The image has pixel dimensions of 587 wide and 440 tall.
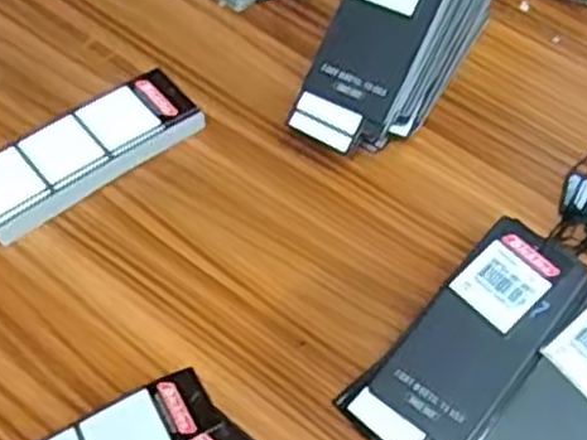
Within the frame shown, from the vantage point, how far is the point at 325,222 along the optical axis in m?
0.451

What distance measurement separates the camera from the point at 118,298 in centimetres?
43.6

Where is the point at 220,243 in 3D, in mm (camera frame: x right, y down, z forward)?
(-36, 12, 447)

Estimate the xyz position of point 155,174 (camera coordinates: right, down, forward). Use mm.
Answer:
(-71, -24, 474)

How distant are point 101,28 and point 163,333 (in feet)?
0.696

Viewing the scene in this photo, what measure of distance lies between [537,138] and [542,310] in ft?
0.419

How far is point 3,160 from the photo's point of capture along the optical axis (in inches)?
18.10

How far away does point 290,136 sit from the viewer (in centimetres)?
48.8

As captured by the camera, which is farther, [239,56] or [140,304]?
[239,56]

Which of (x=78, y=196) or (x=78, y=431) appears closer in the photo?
(x=78, y=431)

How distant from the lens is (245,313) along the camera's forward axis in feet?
1.393

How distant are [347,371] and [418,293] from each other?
53 millimetres

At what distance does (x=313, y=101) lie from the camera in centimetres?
45.7

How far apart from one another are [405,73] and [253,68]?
0.121m

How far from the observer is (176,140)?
47.7cm

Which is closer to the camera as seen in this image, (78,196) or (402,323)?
(402,323)

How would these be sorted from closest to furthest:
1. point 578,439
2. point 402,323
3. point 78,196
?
point 578,439, point 402,323, point 78,196

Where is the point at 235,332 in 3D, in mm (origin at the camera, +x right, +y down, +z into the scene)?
(-27, 52, 418)

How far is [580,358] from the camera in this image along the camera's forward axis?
38.3 centimetres

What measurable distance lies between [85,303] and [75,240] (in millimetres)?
37

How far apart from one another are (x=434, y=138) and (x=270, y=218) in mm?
106

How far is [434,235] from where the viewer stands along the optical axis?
1.465ft

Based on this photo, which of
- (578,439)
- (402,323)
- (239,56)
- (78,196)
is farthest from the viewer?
(239,56)
